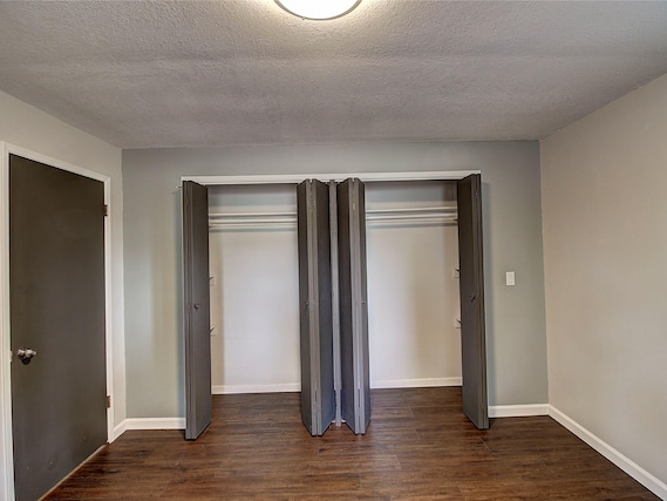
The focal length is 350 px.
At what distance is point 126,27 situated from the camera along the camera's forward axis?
1.41 metres

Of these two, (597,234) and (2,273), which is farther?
(597,234)

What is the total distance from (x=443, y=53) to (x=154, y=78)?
4.70 ft

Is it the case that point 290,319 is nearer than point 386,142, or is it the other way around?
point 386,142

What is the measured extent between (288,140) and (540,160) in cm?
212

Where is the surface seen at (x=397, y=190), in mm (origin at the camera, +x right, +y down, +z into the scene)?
(650, -598, 3529)

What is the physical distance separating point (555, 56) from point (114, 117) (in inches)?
101

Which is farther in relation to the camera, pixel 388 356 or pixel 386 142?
pixel 388 356

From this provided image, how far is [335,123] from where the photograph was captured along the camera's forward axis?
2.51 m

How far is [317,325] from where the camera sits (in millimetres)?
2753

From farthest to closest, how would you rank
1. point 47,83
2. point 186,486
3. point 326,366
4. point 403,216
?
point 403,216, point 326,366, point 186,486, point 47,83

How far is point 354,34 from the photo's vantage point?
4.81 feet

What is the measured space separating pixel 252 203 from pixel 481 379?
2549mm

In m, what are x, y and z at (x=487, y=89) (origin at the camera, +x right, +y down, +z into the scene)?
(0.87, -0.91, 1.99)

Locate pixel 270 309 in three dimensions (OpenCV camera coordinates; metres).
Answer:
(-0.64, 0.60, 3.62)

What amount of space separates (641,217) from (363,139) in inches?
74.8

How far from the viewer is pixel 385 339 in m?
3.65

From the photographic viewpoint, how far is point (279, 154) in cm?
300

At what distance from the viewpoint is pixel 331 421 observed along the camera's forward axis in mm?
2907

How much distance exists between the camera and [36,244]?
2.15 m

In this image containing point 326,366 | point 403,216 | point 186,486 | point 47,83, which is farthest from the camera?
point 403,216

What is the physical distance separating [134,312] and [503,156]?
3.37 m

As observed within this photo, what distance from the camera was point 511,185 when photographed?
9.77 feet
